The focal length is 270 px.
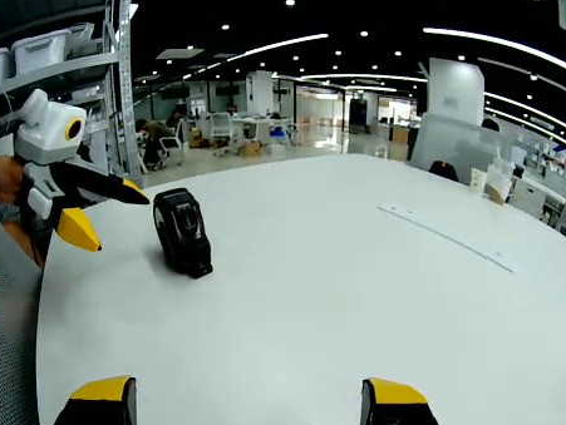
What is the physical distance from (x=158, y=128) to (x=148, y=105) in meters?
1.900

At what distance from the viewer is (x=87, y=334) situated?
0.175m

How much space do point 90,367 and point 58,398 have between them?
1.64 inches

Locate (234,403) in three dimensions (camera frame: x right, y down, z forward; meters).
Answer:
(-0.030, 0.126, 0.141)

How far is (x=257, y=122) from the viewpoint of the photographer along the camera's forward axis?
4.311 metres

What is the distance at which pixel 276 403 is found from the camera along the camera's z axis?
0.474 ft

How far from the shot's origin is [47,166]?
0.194 meters

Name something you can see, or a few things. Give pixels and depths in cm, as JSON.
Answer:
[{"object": "tape measure", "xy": [183, 228], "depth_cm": 27.1}]

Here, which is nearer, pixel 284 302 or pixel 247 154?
pixel 284 302

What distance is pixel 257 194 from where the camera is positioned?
0.537 m

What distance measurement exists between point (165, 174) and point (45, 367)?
337.4 cm

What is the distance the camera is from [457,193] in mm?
703

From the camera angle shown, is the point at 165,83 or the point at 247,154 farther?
the point at 165,83

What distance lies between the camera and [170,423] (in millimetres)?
118

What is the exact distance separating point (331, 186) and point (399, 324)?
43.5cm

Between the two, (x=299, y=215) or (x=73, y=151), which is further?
(x=299, y=215)

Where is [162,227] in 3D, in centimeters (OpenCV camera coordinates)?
(-14.4, 1.6, 29.6)

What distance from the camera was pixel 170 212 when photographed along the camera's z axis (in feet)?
0.891
